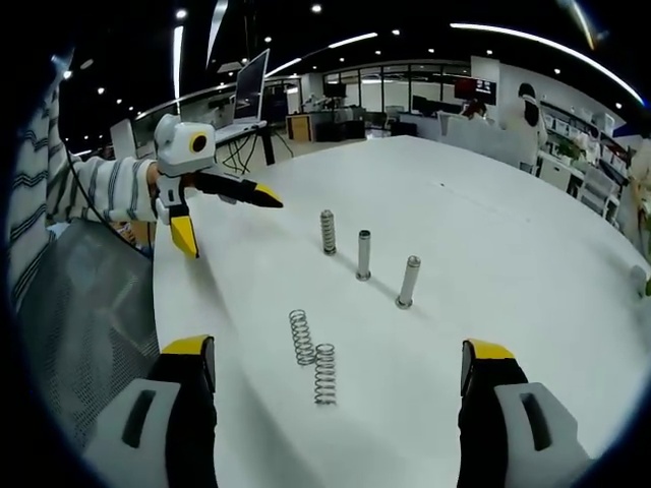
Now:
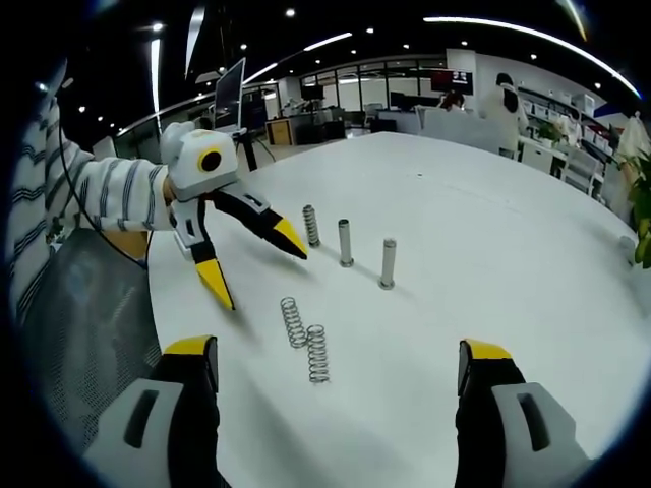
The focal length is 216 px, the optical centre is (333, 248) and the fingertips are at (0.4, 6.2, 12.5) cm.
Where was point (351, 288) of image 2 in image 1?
[366, 303]
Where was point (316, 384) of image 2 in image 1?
[321, 406]
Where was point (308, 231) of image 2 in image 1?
[325, 237]
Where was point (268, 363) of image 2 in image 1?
[271, 373]
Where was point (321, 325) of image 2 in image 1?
[332, 344]
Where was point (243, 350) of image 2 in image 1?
[246, 356]
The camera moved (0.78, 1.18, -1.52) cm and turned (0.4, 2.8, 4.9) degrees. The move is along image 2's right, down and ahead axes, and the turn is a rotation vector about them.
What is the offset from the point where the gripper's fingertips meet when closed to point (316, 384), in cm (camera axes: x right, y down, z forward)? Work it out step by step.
In image 1: (321, 406)
Lens distortion: too large to triangulate
Estimated depth: about 14.9 cm
Right of the camera: about -1.3 cm
Down from the camera: about 11.0 cm
From the fingertips = (right, down, depth) - fingertips = (-1.3, 11.0, 14.9) - (0.4, 6.2, 12.5) = (-1.7, 4.8, 2.4) cm
Between the fingers? no
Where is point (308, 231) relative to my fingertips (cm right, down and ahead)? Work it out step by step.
In image 1: (325, 237)
Lens distortion: small
Without the rotation = (325, 237) rotated by (-0.4, -2.8, -4.9) degrees = (314, 240)
Disparity in y = 240 - 231 = 9 px, too small to triangulate
Estimated depth: about 27.8 cm
Right of the camera = (x - centre x) * depth / focal length = (308 - 333) * 27.8 / 216 = -3.2 cm
Down from the camera = (y - centre y) * depth / focal length = (231 - 248) * 27.8 / 216 = -2.2 cm
From the fingertips = (right, down, depth) - fingertips = (-3.2, -2.2, 27.8) - (0.4, 6.2, 12.5) = (-3.6, -8.4, 15.3) cm
Between the fingers? no
